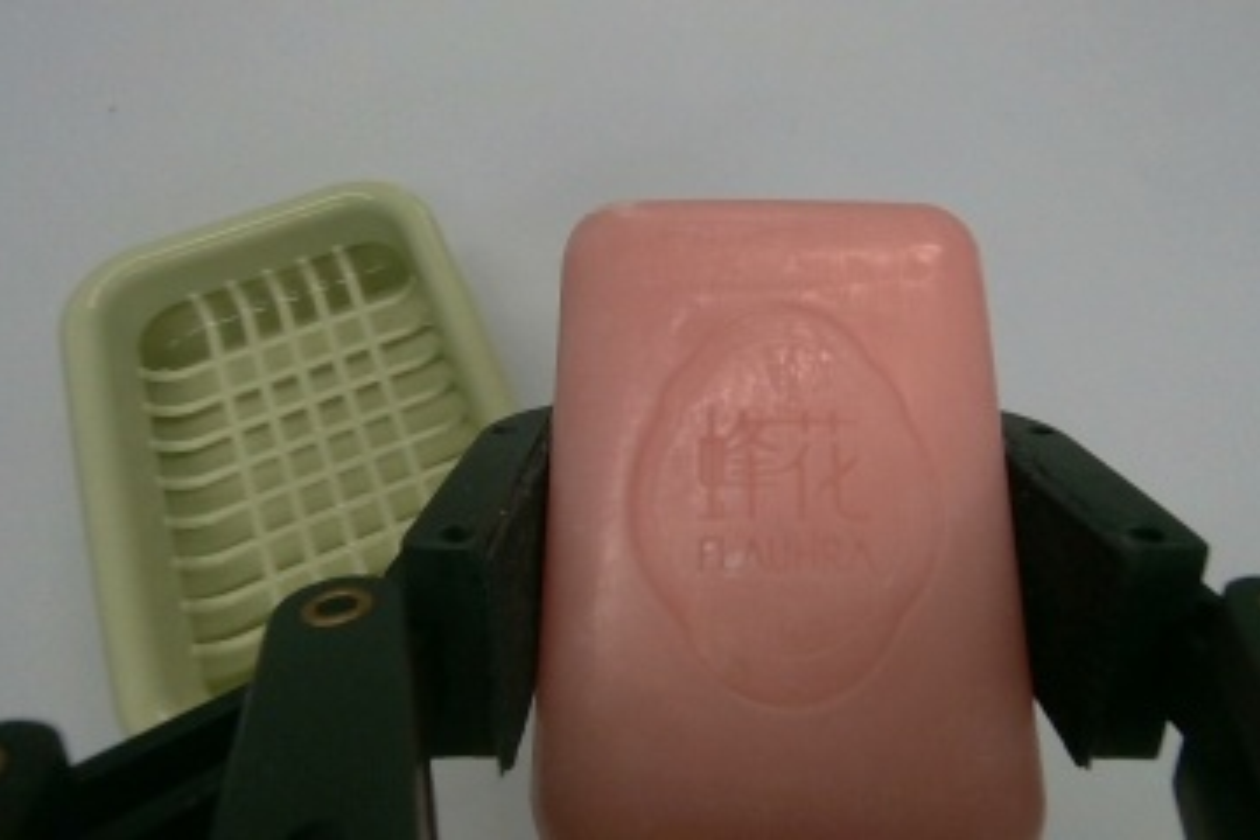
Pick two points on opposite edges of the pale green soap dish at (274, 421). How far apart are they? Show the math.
Physical size ≈ 8.6 cm
Edge pixels: (85, 506), (503, 378)
Size in the image = √((503 − 85)² + (506 − 378)²) = 437 px
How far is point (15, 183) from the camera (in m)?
0.222
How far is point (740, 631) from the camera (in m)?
0.068
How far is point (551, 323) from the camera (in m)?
0.209
